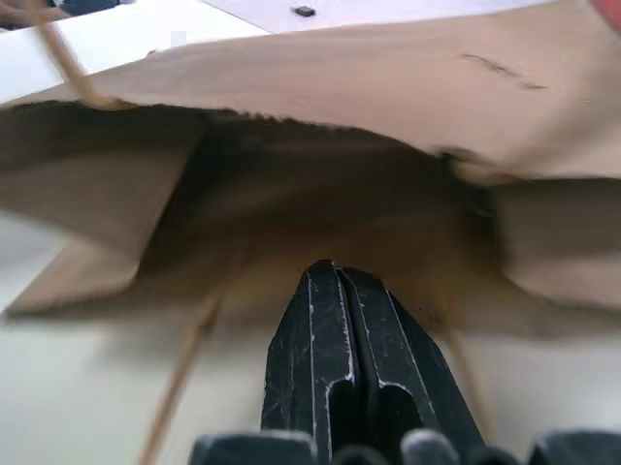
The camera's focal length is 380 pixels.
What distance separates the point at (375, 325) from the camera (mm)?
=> 67 mm
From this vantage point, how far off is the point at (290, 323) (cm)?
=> 7.1 cm
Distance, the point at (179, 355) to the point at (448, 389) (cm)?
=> 6.5 cm
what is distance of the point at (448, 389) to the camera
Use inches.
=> 2.3 in
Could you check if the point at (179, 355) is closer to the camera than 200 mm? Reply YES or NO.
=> YES
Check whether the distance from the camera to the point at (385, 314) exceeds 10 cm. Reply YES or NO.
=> NO
